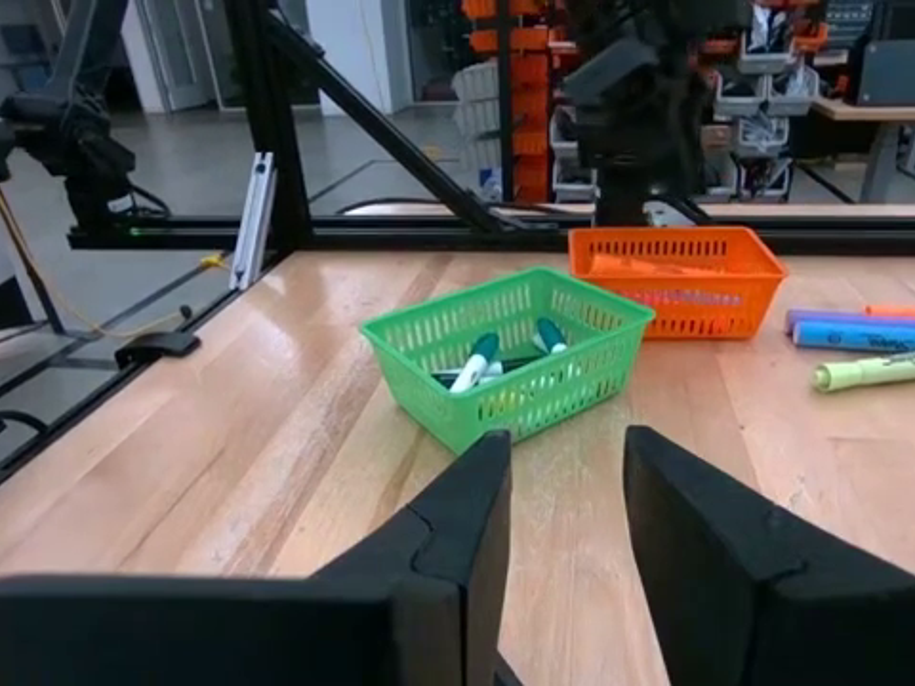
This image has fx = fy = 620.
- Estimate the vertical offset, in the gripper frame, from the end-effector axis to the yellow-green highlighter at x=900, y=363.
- Shift 90 millimeters down.
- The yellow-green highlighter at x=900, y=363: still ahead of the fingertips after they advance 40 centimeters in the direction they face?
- no
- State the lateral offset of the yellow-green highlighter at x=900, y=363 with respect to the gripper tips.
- Estimate: 243 millimeters to the right.
